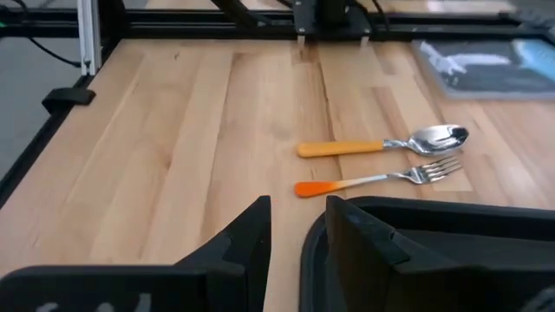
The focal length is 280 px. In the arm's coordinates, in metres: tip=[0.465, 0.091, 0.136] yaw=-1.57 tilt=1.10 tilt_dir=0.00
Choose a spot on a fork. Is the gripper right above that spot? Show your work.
Fork: pixel (427, 173)
Where the gripper would land: (287, 306)
Gap right in the picture ≈ 0.152 m
Gap up in the picture ≈ 0.130 m
Picture right, in the arm's axes = (cos(yaw), sin(yaw)) = (cos(-1.57), sin(-1.57)) = (0.001, -1.000)
Picture up, in the arm's axes = (-sin(yaw), cos(yaw)) = (1.000, 0.001)
Move = gap right * picture right + gap up * picture up = 0.152 * (0.001, -1.000) + 0.130 * (1.000, 0.001) = (0.130, -0.152) m
Target = tip + move = (0.465, 0.091) + (0.130, -0.152) = (0.595, -0.061) m
Length of the move = sqrt(0.130^2 + (-0.152)^2) = 0.200 m
Lined up (within 0.02 m)? 0.200 >= 0.02, so no
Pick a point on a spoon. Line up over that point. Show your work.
Spoon: pixel (436, 139)
Where the gripper would land: (287, 306)
Gap right in the picture ≈ 0.174 m
Gap up in the picture ≈ 0.172 m
Picture right, in the arm's axes = (cos(yaw), sin(yaw)) = (cos(-1.57), sin(-1.57)) = (0.001, -1.000)
Picture up, in the arm's axes = (-sin(yaw), cos(yaw)) = (1.000, 0.001)
Move = gap right * picture right + gap up * picture up = 0.174 * (0.001, -1.000) + 0.172 * (1.000, 0.001) = (0.172, -0.174) m
Target = tip + move = (0.465, 0.091) + (0.172, -0.174) = (0.637, -0.083) m
Length of the move = sqrt(0.172^2 + (-0.174)^2) = 0.245 m
Lined up to begin with (within 0.02 m)? 0.245 >= 0.02, so no
